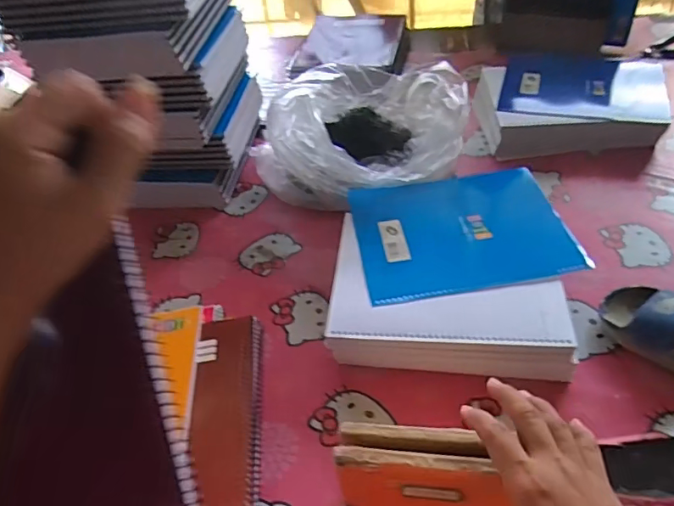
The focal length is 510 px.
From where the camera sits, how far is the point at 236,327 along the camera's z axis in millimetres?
568

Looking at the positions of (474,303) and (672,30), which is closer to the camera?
(474,303)

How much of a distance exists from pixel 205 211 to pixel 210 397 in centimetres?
37.0

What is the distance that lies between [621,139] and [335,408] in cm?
62.6

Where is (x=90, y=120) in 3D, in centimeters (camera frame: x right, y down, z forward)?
(-10.8, -5.8, 22.1)

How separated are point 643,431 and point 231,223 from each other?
584 millimetres

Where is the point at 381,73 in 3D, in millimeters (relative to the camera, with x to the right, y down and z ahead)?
(74, -303, 857)

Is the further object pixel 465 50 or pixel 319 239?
pixel 465 50

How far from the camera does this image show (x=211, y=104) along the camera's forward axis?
0.702 meters

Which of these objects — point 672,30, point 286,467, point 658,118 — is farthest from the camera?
point 672,30

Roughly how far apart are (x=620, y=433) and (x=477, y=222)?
0.273 m

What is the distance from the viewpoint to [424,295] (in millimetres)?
567

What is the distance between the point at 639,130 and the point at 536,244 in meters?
0.360

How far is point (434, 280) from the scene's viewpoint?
58.2 centimetres

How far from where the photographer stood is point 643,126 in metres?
0.791

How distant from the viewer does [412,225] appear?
0.649 metres

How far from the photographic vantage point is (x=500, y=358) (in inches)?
20.98

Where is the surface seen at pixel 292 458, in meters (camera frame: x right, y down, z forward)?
(-0.046, 0.207, 0.510)

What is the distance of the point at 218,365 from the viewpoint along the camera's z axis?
53.7cm

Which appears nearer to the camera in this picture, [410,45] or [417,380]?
[417,380]

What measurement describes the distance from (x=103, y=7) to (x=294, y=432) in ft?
1.899

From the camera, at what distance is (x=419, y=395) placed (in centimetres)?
53.9

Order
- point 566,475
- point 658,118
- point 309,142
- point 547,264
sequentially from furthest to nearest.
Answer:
1. point 658,118
2. point 309,142
3. point 547,264
4. point 566,475
